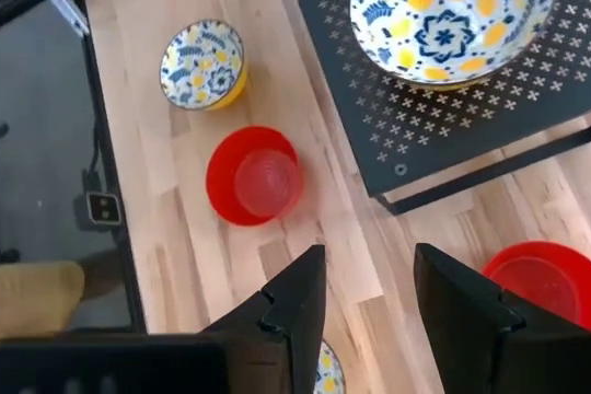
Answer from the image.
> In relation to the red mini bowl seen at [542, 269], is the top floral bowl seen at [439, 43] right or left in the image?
left
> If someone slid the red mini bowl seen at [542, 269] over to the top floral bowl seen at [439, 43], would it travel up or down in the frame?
up
